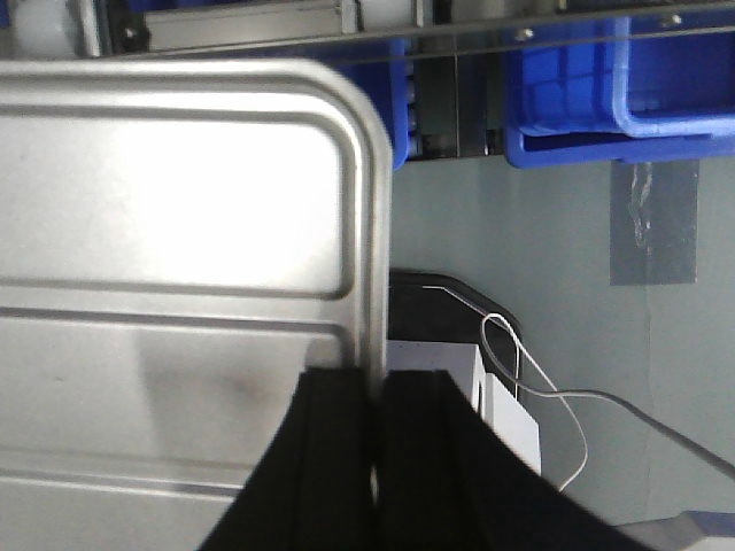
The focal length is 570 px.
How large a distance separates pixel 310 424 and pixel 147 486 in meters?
0.088

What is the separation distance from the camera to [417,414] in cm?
10.1

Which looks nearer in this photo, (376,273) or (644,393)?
(376,273)

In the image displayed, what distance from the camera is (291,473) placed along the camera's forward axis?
0.284ft

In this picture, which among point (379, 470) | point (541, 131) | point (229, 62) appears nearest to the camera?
point (379, 470)

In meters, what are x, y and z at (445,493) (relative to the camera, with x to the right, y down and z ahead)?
(0.011, 0.034, 0.082)

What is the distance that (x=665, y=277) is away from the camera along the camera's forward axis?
99.5 cm

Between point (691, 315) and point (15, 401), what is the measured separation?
3.535 ft

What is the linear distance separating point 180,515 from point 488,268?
0.853 metres

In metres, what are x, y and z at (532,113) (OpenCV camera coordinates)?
(0.177, -0.155, 0.608)

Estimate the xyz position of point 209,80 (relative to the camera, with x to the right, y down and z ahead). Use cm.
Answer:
(-3.4, -3.8, 12.2)

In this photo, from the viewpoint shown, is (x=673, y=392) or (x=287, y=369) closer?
(x=287, y=369)

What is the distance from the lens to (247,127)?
128 mm

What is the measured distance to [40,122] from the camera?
0.437ft

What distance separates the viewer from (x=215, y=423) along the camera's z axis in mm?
154

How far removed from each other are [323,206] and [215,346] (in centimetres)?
4.9

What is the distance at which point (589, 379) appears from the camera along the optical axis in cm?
107.9

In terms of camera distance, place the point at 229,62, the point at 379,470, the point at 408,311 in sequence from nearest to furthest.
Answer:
the point at 379,470, the point at 229,62, the point at 408,311

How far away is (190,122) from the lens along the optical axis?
0.422 feet

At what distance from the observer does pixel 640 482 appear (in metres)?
1.133

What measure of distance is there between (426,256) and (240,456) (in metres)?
0.860

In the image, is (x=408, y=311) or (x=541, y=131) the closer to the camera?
(x=541, y=131)

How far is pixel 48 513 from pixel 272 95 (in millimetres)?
140
